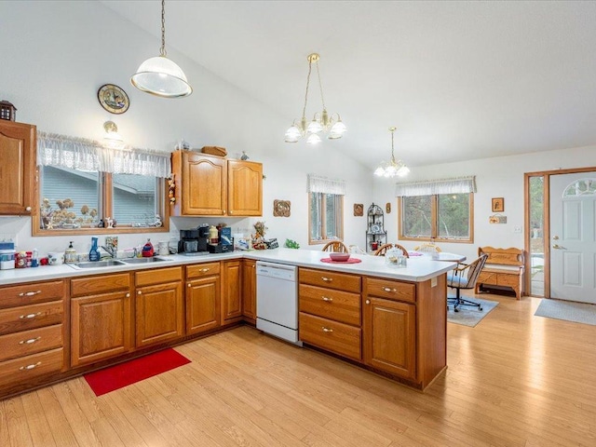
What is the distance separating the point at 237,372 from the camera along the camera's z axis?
2689 mm

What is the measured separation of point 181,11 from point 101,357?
3442mm

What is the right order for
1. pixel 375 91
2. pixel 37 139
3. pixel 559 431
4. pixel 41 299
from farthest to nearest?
pixel 375 91 > pixel 37 139 > pixel 41 299 > pixel 559 431

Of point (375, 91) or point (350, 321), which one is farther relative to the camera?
point (375, 91)

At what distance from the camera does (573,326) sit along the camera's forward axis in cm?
374

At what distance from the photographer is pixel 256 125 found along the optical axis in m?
4.72

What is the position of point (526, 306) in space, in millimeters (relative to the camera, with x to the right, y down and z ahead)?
(3414, 1244, 4590)

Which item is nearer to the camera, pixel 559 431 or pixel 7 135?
pixel 559 431

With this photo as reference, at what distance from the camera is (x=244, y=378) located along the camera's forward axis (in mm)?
2594

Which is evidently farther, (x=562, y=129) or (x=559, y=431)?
(x=562, y=129)

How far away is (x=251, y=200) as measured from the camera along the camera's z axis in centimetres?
428

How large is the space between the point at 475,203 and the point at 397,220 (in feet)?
5.16

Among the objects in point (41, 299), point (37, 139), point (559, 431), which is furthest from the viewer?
point (37, 139)

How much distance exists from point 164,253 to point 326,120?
241 centimetres

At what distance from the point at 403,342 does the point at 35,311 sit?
286 cm

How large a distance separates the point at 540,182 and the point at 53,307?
6763 millimetres

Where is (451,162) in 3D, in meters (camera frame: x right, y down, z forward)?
(2.99, -1.19, 6.00)

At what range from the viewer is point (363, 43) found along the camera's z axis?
3.18 m

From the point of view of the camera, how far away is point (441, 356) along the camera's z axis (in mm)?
2695

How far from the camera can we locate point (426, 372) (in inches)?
94.0

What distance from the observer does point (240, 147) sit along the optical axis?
4535 mm

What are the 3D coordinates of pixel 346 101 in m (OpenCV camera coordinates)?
(0.68, -1.70, 4.30)

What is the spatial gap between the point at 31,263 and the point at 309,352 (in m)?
2.72
